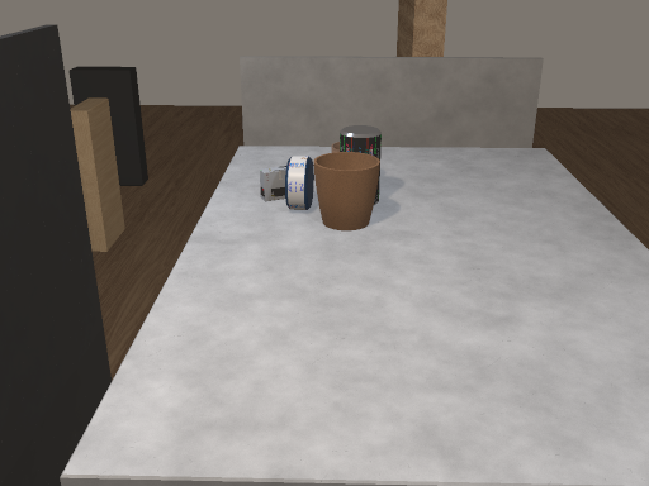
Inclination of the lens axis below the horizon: 24°
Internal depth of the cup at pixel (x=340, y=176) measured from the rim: 0.091 metres
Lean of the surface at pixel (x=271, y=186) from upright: 0°
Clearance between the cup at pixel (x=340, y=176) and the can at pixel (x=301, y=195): 0.017 metres
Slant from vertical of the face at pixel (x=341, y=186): 6°
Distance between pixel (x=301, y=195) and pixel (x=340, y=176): 0.101 metres
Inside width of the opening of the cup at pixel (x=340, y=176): 0.090 metres
